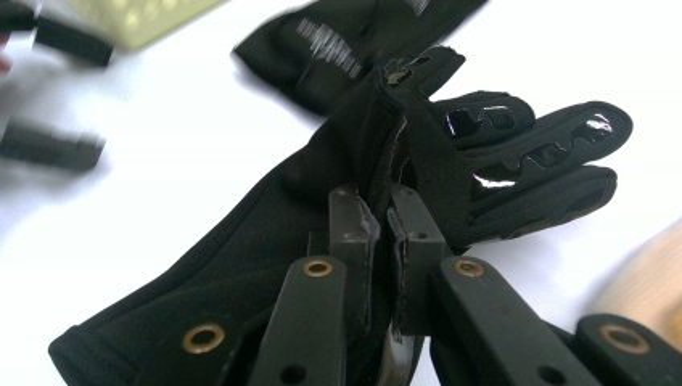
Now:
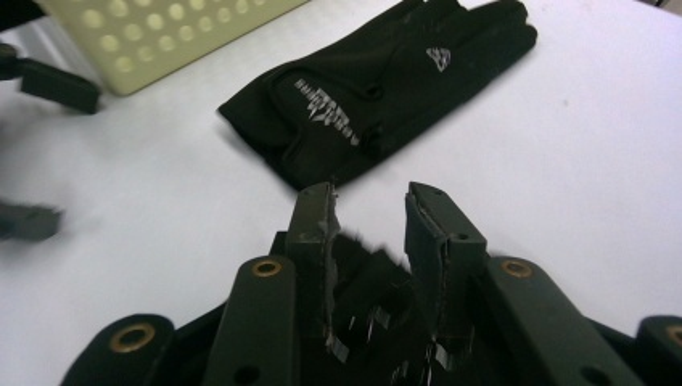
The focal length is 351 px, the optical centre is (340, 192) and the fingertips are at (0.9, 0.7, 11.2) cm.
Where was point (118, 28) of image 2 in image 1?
out of view
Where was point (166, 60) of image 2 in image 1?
[165, 18]
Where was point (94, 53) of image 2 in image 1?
[106, 11]
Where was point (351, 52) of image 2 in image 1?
[341, 1]
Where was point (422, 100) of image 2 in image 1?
[408, 35]
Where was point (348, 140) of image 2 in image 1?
[347, 74]
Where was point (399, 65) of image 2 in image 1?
[384, 10]
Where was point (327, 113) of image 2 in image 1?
[327, 52]
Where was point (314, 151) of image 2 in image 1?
[322, 80]
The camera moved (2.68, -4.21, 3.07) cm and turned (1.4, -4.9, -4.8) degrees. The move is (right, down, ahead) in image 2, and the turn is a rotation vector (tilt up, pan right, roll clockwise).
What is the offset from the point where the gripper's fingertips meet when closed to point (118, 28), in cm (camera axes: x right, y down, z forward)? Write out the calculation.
Match in image 1: out of view, so can't triangulate
Depth by eye ≈ 20.9 cm
Right of the camera ≈ -13.4 cm
Down from the camera ≈ -9.9 cm
Offset = (right, down, depth) - fingertips = (-13.4, -9.9, 20.9) - (0.9, 0.7, 11.2) = (-14.3, -10.6, 9.7) cm
Would closing now pinch that exact spot? no
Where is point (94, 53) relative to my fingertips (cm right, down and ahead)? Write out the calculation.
Match in image 1: (106, 11)
Lens distortion: small
With the camera's turn undone = (106, 11) rotated by (-1.4, 4.9, 4.8) degrees = (164, 14)
Disparity in x = 164 - 94 = 70 px
Pixels from centre = 164 - 340 = -176 px
Depth = (focal length · move right - pixels from centre · move ahead) / disparity = (351 · 2.68 - (-176) · 3.07) / 70 = (940.68 - (-540.32)) / 70 = 1481 / 70 = 21.2 cm
Right of the camera ≈ -15.1 cm
Down from the camera ≈ -8.4 cm
Offset = (right, down, depth) - fingertips = (-15.1, -8.4, 21.2) - (0.9, 0.7, 11.2) = (-16.0, -9.1, 10.0) cm
Would closing now pinch that exact spot? no
